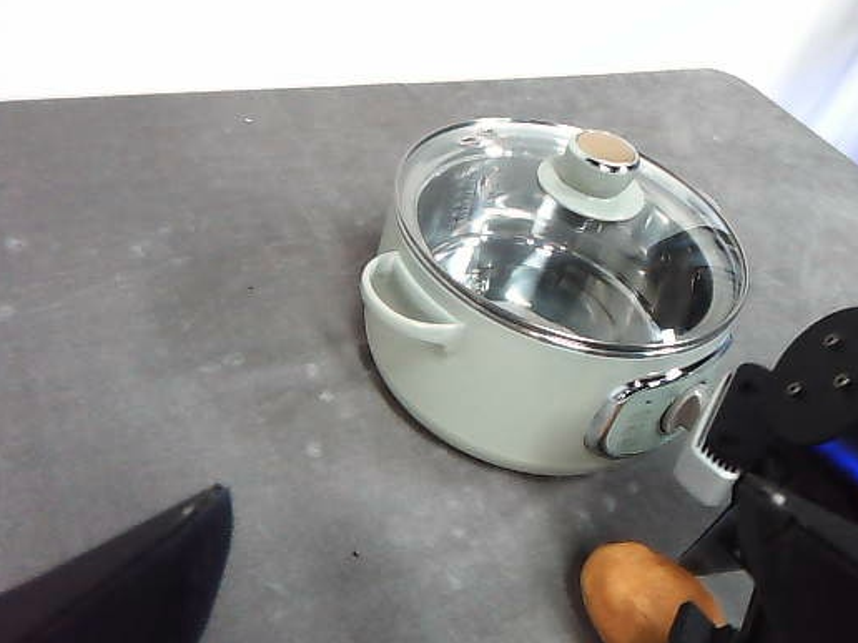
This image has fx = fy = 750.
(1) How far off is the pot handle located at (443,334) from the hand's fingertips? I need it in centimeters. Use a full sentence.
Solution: The distance separating the pot handle located at (443,334) from the fingertips is 29.4 cm.
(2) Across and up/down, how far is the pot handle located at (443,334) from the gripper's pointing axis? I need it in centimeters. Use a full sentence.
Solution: Aligning the claw with the pot handle located at (443,334) in the end effector's frame takes 2.4 cm to the left and 6.6 cm down.
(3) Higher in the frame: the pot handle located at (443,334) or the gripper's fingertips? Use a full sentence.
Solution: The pot handle located at (443,334) is higher in the frame.
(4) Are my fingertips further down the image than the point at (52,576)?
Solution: No.
